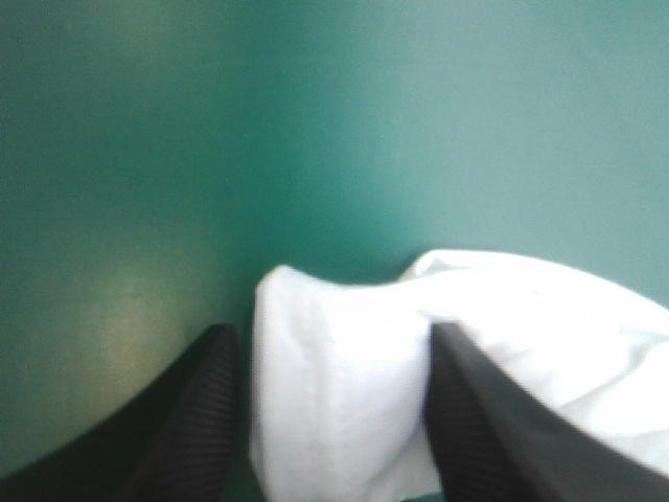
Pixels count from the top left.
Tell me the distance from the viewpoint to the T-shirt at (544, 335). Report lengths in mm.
119 millimetres.
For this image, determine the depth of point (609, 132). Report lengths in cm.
12.6 centimetres.
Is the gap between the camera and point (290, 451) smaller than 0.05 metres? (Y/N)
N.
